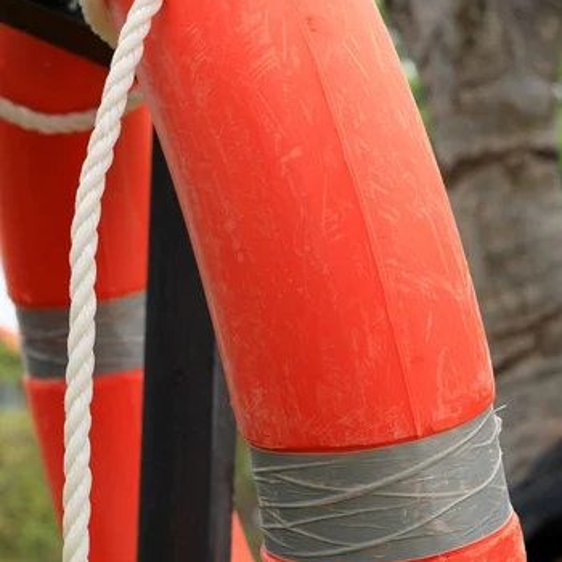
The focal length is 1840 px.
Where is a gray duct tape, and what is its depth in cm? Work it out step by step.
Position in the image: (384, 500)
Edge pixels: (262, 516), (503, 480)
Span in pixels = √((503 - 262)² + (516 - 480)²) = 244 px
Physical span ≈ 10.7 cm
Distance = focal length · physical span / span in pixels = 1840 · 10.7 / 244 = 80.7 cm
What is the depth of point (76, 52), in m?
1.088
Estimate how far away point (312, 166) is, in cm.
82.2
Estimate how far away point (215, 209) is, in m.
0.839
